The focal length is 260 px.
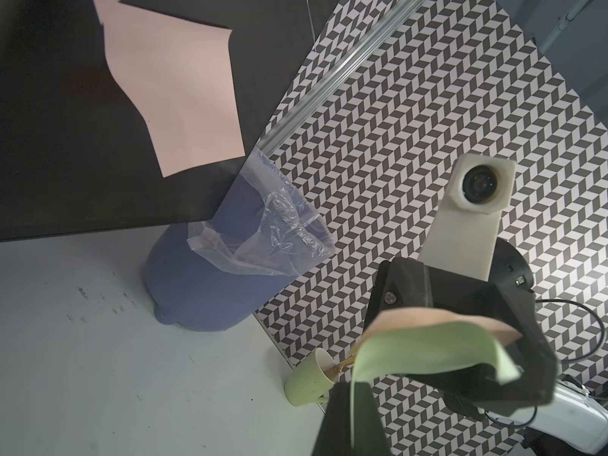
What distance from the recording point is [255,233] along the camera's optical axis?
354 mm

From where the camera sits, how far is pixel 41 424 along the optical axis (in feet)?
0.881

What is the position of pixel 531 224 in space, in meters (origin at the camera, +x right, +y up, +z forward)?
(0.551, 0.011, 0.561)

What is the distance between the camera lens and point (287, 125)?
0.700 m

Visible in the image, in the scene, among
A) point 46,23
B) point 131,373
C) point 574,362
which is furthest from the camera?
point 574,362

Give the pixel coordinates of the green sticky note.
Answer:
[424, 348]

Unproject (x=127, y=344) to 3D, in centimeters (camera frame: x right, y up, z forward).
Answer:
(-24.4, -15.4, 38.1)

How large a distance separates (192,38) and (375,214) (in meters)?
0.573

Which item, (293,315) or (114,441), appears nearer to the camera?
(114,441)

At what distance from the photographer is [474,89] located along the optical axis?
0.593 meters

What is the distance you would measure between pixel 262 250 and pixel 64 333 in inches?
9.74

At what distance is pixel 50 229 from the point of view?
16.5cm

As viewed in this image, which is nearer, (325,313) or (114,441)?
(114,441)

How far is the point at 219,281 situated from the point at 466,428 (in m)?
0.681

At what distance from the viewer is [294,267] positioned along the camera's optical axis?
411mm

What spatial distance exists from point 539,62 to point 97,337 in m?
0.976

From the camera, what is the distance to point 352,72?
662 mm

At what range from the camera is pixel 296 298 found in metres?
0.726
